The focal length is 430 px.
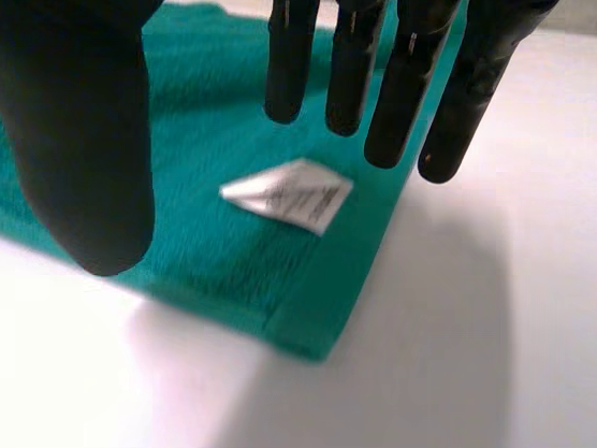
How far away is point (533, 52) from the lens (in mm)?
514

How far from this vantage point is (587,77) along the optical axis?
456mm

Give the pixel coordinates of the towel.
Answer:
(193, 127)

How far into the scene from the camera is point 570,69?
0.474 metres

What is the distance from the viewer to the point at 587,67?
18.90 inches

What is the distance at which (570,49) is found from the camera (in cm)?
51.8

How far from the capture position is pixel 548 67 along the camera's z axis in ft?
1.571

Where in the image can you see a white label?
[291,193]

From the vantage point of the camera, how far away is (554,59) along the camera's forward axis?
49.6 centimetres
